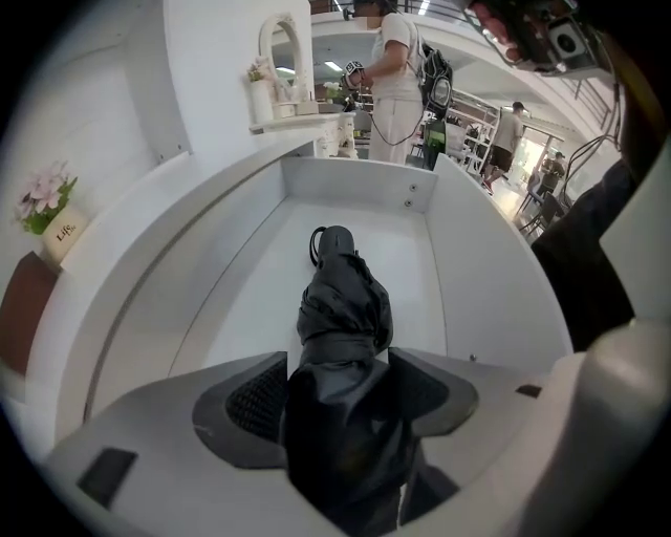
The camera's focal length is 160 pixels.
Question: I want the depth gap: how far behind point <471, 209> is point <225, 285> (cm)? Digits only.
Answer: 5.0

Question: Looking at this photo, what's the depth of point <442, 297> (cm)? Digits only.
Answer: 17.6

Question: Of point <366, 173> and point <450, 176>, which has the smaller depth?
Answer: point <450, 176>

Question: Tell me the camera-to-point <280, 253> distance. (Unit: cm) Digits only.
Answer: 21.9

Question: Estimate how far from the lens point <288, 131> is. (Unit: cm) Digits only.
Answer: 21.9

